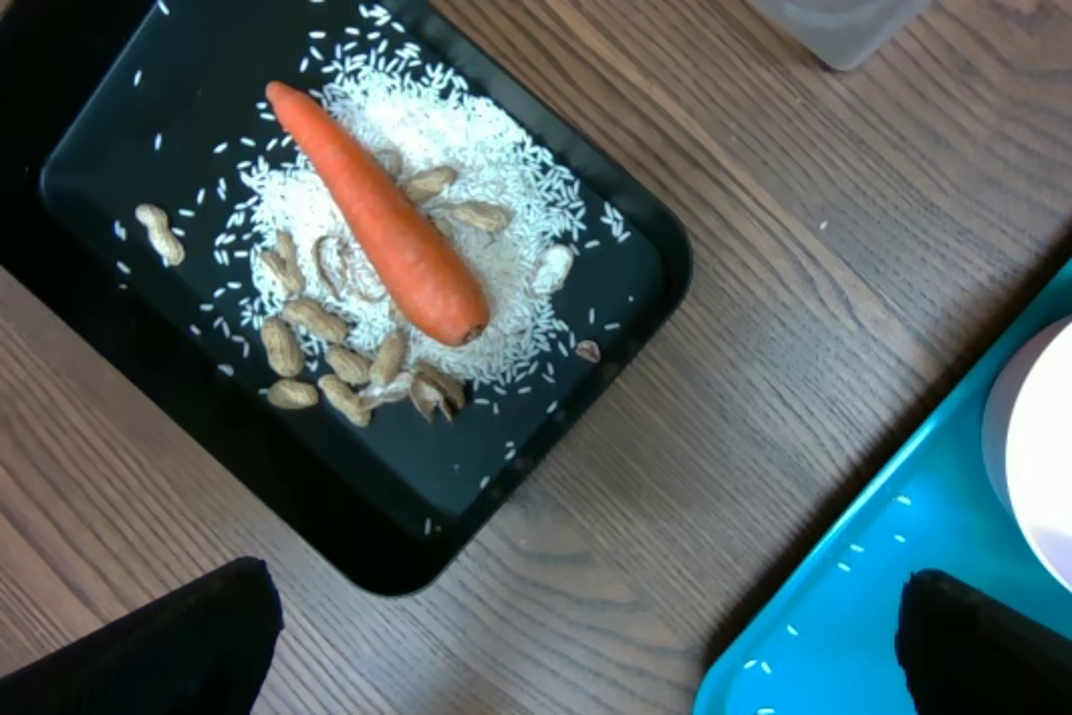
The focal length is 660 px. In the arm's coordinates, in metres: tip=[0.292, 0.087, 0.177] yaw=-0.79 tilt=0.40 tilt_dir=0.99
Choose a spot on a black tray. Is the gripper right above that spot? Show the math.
Black tray: at (53, 164)
Going straight down, the gripper lands at: (627, 417)
Offset right in the picture ≈ -0.256 m
Offset up in the picture ≈ 0.109 m
Picture right, in the arm's axes = (cos(yaw), sin(yaw)) = (cos(-0.79), sin(-0.79)) = (0.704, -0.710)
Picture up, in the arm's axes = (-sin(yaw), cos(yaw)) = (0.710, 0.704)
Move = offset right × picture right + offset up × picture up = -0.256 × (0.704, -0.710) + 0.109 × (0.710, 0.704) = (-0.103, 0.258) m
Target = tip + move = (0.292, 0.087) + (-0.103, 0.258) = (0.189, 0.345) m
Distance to move = √((-0.103)² + 0.258²) = 0.278 m
Lined up (within 0.02 m)? 0.278 ≥ 0.02, so no
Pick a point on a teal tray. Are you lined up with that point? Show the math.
Teal tray: at (805, 671)
Going straight down, the gripper lands at: (627, 417)
Offset right in the picture ≈ 0.075 m
Offset up in the picture ≈ -0.106 m
Picture right, in the arm's axes = (cos(yaw), sin(yaw)) = (cos(-0.79), sin(-0.79)) = (0.704, -0.710)
Picture up, in the arm's axes = (-sin(yaw), cos(yaw)) = (0.710, 0.704)
Move = offset right × picture right + offset up × picture up = 0.075 × (0.704, -0.710) + (-0.106) × (0.710, 0.704) = (-0.022, -0.128) m
Target = tip + move = (0.292, 0.087) + (-0.022, -0.128) = (0.270, -0.041) m
Distance to move = √((-0.022)² + (-0.128)²) = 0.130 m
Lined up (within 0.02 m)? 0.130 ≥ 0.02, so no
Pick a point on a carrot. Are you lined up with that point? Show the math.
Carrot: at (434, 289)
Going straight down, the gripper lands at: (627, 417)
Offset right in the picture ≈ -0.069 m
Offset up in the picture ≈ 0.051 m
Picture right, in the arm's axes = (cos(yaw), sin(yaw)) = (cos(-0.79), sin(-0.79)) = (0.704, -0.710)
Picture up, in the arm's axes = (-sin(yaw), cos(yaw)) = (0.710, 0.704)
Move = offset right × picture right + offset up × picture up = -0.069 × (0.704, -0.710) + 0.051 × (0.710, 0.704) = (-0.012, 0.085) m
Target = tip + move = (0.292, 0.087) + (-0.012, 0.085) = (0.280, 0.172) m
Distance to move = √((-0.012)² + 0.085²) = 0.086 m
Lined up (within 0.02 m)? 0.086 ≥ 0.02, so no
